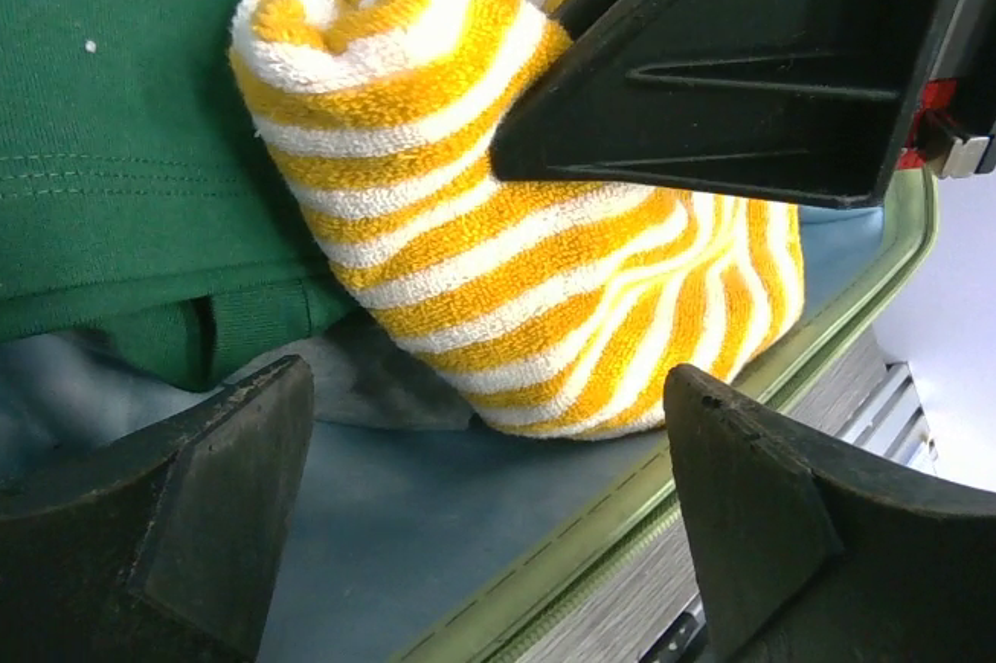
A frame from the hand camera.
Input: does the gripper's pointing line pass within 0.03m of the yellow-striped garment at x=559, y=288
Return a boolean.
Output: True
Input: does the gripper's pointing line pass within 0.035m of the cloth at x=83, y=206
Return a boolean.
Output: False
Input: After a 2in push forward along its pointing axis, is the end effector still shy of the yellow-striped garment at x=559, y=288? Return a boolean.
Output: False
